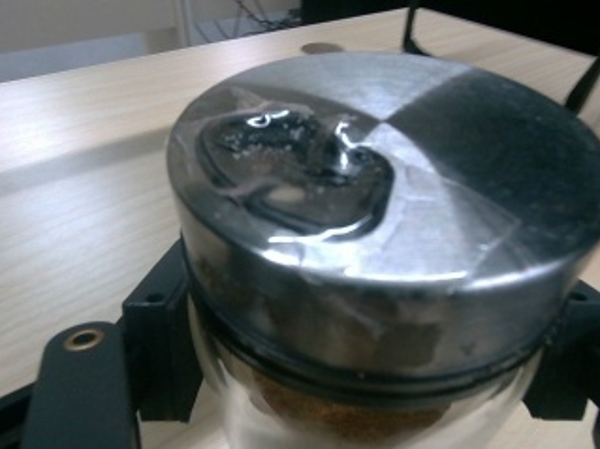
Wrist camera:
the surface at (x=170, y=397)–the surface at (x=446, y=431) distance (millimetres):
49
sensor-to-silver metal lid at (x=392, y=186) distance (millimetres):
58
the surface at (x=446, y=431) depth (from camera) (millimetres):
64
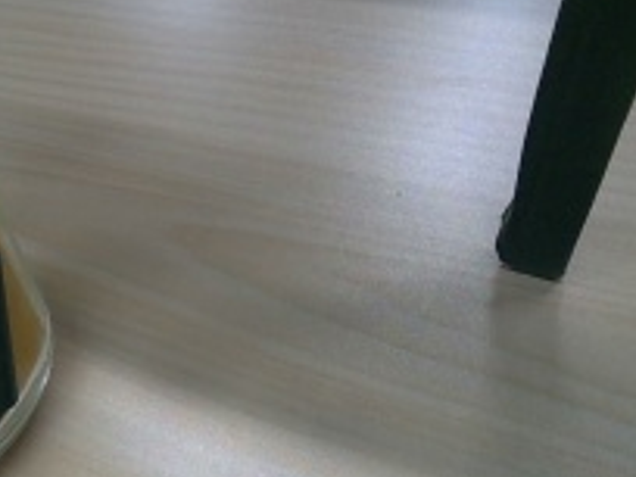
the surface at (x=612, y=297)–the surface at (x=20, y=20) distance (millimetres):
315
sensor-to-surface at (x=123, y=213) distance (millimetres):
239
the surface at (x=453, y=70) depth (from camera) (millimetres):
301
